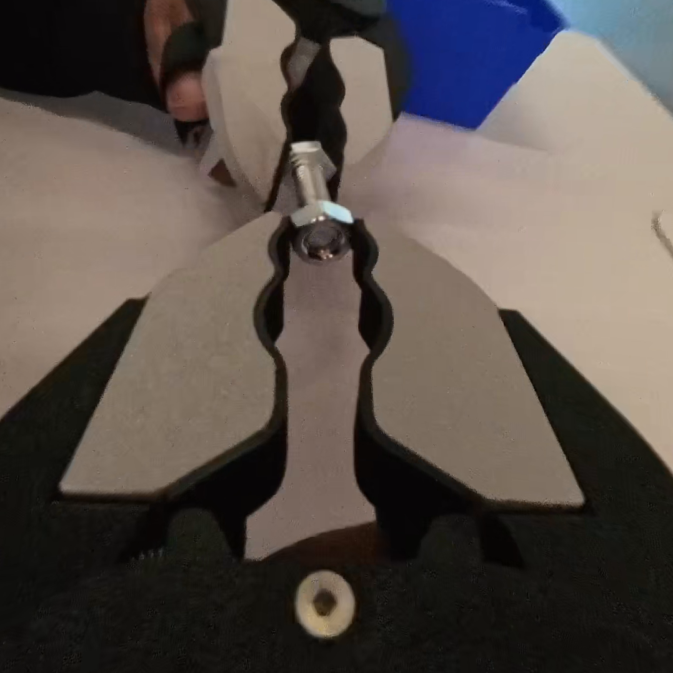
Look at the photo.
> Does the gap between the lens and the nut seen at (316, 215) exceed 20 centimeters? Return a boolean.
False
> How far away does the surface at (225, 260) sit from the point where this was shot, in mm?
About 101 millimeters
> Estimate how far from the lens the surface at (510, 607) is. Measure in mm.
About 54 millimeters
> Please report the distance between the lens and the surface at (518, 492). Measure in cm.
About 6.7 centimeters
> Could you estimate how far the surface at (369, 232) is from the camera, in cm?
About 11.2 centimeters
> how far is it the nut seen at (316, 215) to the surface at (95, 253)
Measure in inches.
About 5.7 inches
